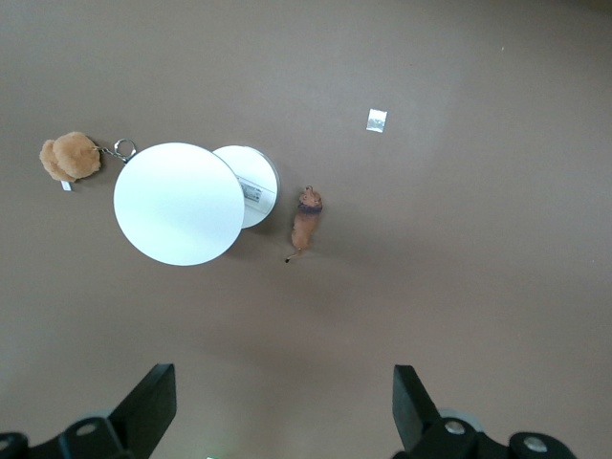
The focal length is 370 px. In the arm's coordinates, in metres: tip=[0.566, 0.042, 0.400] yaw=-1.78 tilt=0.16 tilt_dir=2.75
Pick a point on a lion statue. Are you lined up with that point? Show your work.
Lion statue: at (306, 218)
Going straight down, the gripper lands at: (308, 215)
Gap right in the picture ≈ -0.003 m
Gap up in the picture ≈ -0.005 m
Picture right, in the arm's axes = (cos(yaw), sin(yaw)) = (cos(-1.78), sin(-1.78)) = (-0.208, -0.978)
Picture up, in the arm's axes = (-sin(yaw), cos(yaw)) = (0.978, -0.208)
Move = gap right · picture right + gap up · picture up = -0.003 · (-0.208, -0.978) + (-0.005) · (0.978, -0.208) = (-0.004, 0.004) m
Target = tip + move = (0.566, 0.042) + (-0.004, 0.004) = (0.562, 0.046) m
Distance to move = √((-0.004)² + 0.004²) = 0.006 m
Lined up (within 0.02 m)? 0.006 < 0.02, so yes
